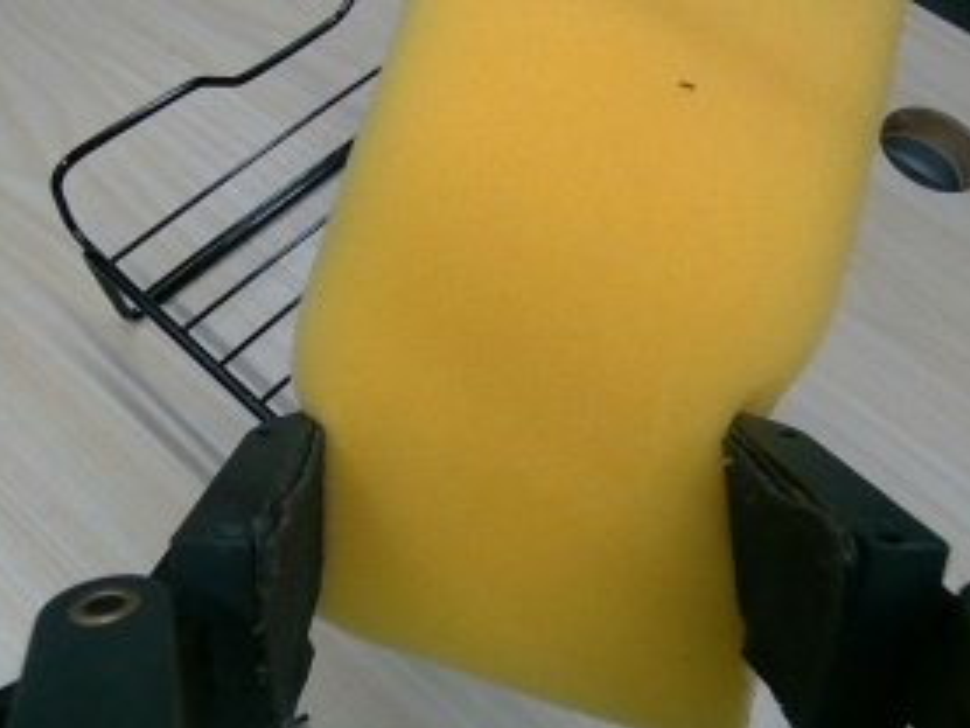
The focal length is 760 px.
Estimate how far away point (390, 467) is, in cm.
9.9
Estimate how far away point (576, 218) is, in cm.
9.6
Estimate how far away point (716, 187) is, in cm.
9.7
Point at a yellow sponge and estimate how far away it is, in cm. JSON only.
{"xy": [579, 271], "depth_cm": 9.6}
